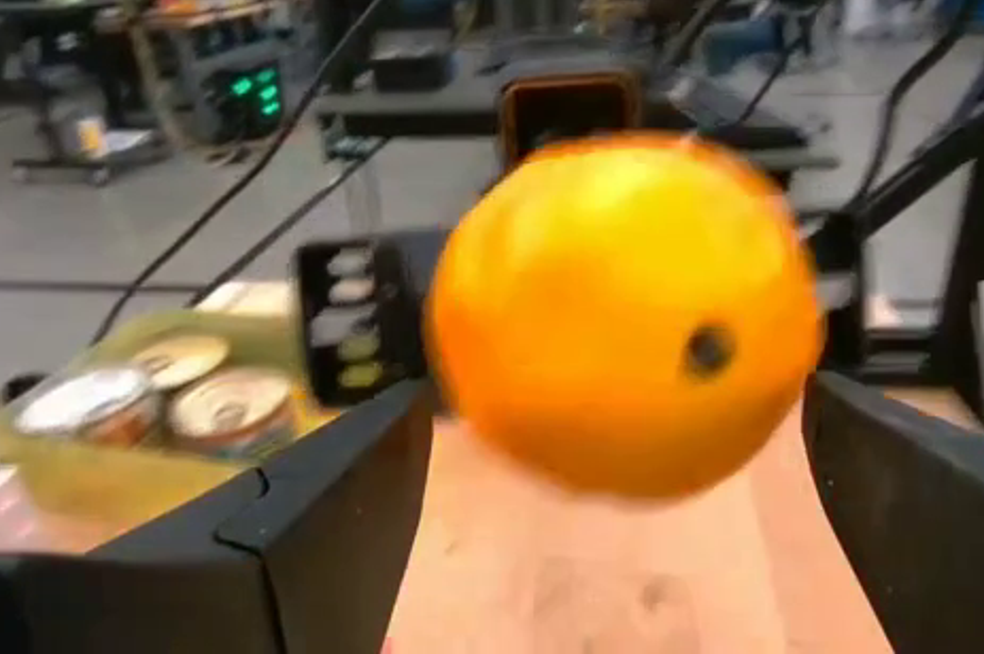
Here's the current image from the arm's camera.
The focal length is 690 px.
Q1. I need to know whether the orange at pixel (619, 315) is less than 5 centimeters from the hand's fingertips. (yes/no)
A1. yes

